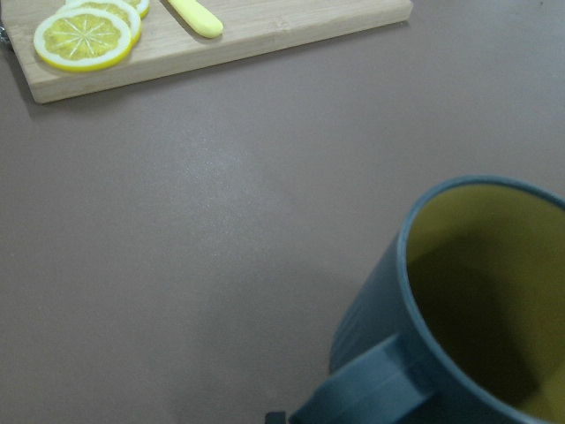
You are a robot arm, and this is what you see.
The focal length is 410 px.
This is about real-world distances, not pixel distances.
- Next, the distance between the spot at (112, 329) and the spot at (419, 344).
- approximately 140mm
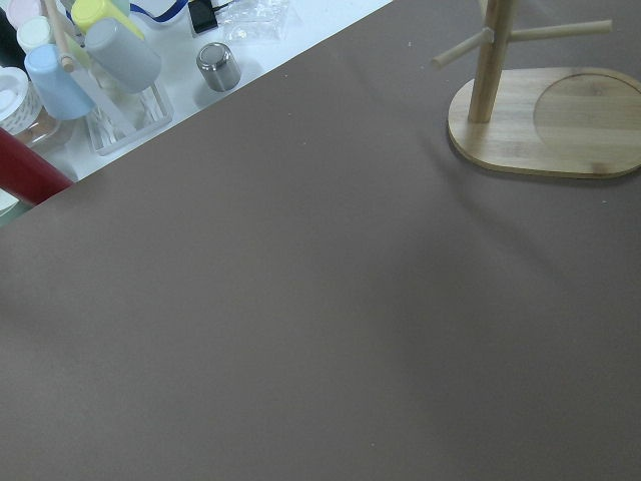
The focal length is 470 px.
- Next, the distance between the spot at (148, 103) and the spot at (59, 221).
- approximately 269mm
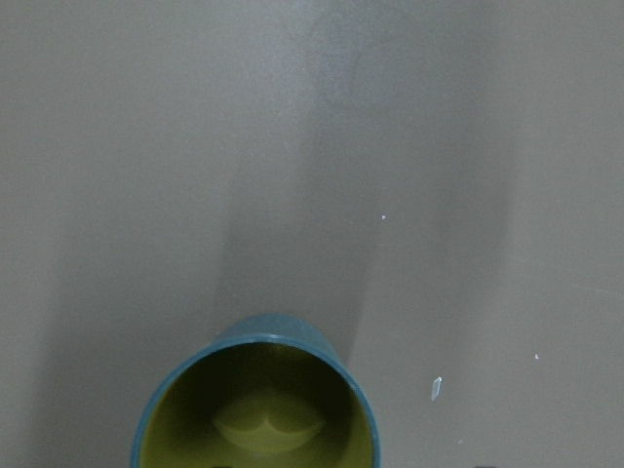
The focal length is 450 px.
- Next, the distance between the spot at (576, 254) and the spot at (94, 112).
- approximately 289mm
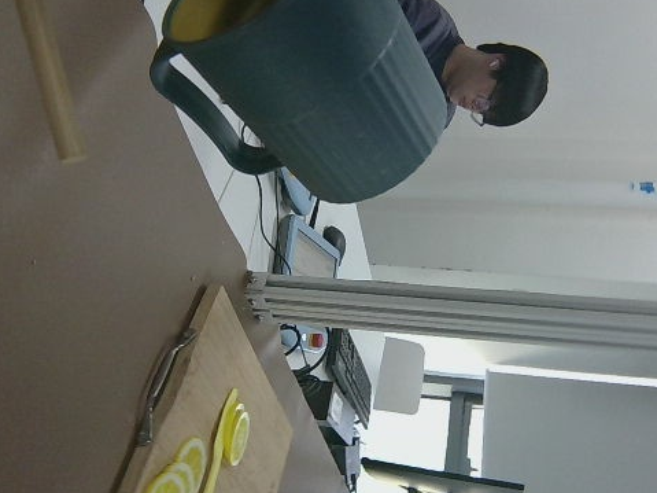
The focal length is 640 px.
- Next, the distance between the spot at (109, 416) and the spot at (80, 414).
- approximately 36mm
